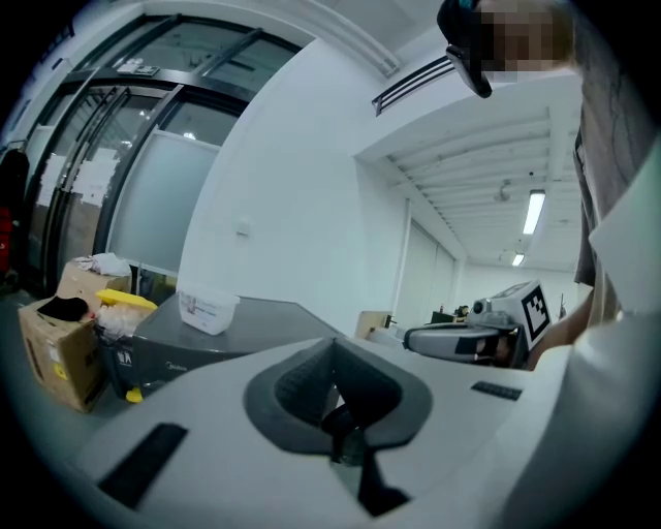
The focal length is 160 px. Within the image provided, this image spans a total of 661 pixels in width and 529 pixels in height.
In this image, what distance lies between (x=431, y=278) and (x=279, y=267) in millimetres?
3356

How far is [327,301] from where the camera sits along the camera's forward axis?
1.45 meters

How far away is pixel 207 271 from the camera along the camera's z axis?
88.9 centimetres

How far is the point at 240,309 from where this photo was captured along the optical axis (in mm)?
527

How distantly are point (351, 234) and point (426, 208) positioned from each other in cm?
185.9

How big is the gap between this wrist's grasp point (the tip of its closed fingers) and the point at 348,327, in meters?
1.66

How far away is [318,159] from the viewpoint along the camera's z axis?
129.1cm

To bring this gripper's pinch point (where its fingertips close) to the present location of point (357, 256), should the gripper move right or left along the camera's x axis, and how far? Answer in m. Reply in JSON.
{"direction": "right", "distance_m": 0.269}

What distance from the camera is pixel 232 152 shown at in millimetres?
890

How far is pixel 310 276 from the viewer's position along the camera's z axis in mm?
1331

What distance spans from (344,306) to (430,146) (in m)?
2.04

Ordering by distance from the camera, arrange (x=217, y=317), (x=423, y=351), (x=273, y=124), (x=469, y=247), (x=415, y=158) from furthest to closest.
(x=469, y=247) → (x=415, y=158) → (x=273, y=124) → (x=217, y=317) → (x=423, y=351)

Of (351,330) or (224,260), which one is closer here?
(224,260)

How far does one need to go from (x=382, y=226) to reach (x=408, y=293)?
1.44 meters

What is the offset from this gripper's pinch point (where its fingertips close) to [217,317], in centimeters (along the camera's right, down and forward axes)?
(-26.9, 7.1, 18.9)

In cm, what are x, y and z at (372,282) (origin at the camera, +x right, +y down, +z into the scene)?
(48.0, 22.9, 179.9)

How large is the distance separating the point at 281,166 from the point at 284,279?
3.011 feet

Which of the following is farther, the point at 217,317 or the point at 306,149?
the point at 306,149

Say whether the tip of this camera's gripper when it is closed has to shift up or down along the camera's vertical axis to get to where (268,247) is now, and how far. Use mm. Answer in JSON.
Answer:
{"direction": "up", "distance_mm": 173}

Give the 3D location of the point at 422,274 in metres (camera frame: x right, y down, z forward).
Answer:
(1.861, 0.226, 2.910)

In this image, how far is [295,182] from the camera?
47.07 inches

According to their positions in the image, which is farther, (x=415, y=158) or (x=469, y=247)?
(x=469, y=247)

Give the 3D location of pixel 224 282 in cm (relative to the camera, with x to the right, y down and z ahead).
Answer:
(-74.9, 13.6, 96.1)

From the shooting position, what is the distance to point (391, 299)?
2079mm

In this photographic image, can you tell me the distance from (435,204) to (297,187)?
2.53 metres

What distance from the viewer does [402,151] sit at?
1.58 m

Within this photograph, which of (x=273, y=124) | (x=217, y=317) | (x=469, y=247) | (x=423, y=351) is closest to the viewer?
(x=423, y=351)
